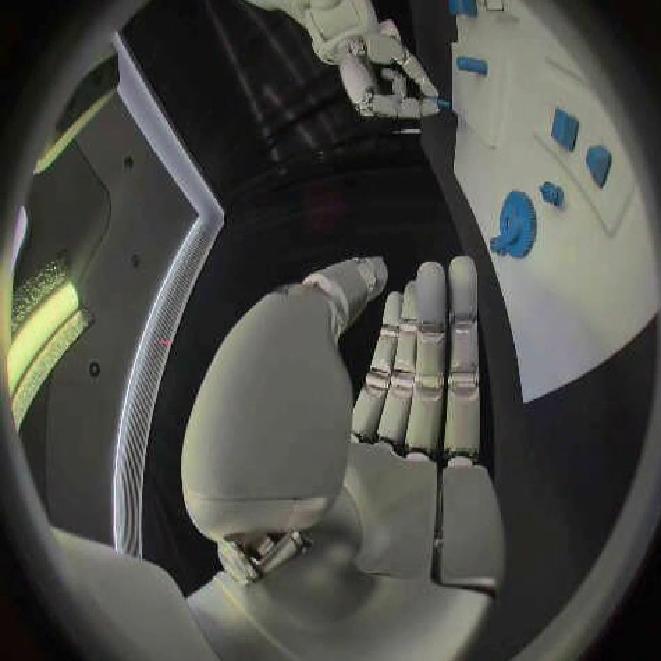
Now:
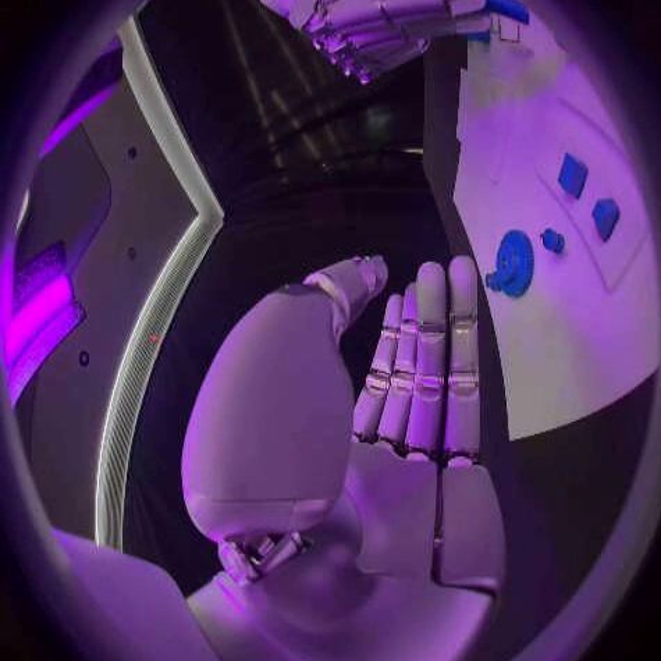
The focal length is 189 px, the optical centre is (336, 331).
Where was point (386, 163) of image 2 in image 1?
[383, 146]
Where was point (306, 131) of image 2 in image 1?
[301, 122]
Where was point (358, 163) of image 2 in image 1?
[355, 148]
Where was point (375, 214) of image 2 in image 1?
[375, 198]
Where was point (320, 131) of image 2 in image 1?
[315, 120]
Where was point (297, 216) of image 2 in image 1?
[297, 207]
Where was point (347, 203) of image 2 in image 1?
[347, 189]
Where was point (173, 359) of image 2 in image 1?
[183, 361]
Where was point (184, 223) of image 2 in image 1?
[185, 225]
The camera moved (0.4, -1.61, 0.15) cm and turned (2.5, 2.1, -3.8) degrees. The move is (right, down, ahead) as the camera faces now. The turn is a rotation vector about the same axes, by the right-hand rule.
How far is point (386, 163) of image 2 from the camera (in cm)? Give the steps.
Match in image 1: (383, 146)
Lens distortion: too large to triangulate
Depth ≈ 106.5 cm
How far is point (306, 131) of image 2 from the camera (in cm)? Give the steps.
Match in image 1: (301, 122)
Lens distortion: too large to triangulate
Depth ≈ 106.1 cm
